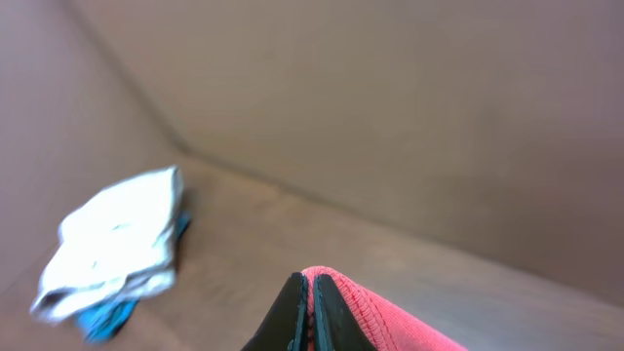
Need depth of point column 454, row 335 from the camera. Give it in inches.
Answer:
18.4 inches
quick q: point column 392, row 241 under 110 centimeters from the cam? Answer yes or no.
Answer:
Yes
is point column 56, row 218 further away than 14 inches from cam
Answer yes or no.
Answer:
Yes
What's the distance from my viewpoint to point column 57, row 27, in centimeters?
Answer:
70.2 centimeters
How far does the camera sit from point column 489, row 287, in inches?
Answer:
19.7 inches
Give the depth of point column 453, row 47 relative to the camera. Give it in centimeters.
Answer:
30.4 centimeters
